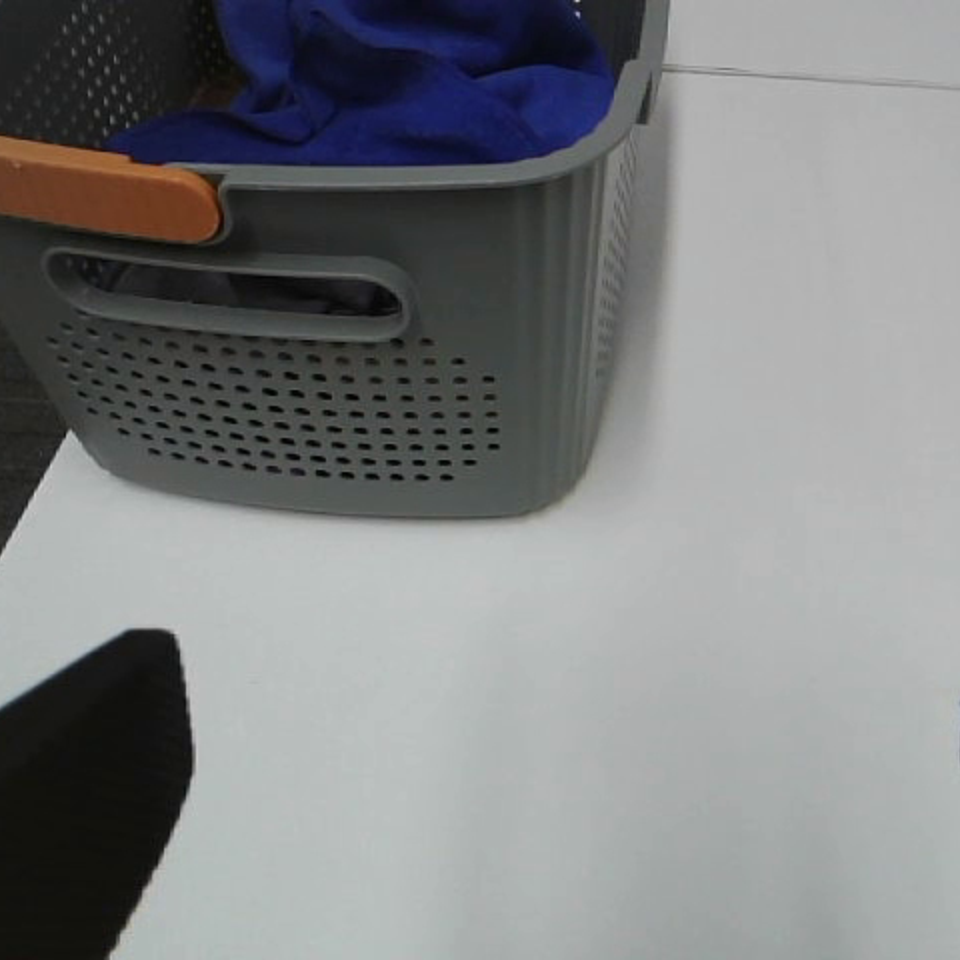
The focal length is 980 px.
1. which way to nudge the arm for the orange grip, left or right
Left
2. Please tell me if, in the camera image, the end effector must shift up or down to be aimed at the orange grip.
Up
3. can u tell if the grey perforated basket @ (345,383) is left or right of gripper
Left
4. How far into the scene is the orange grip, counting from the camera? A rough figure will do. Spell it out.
Twenty-nine centimetres
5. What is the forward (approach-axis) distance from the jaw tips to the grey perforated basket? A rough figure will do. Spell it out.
Twenty-four centimetres
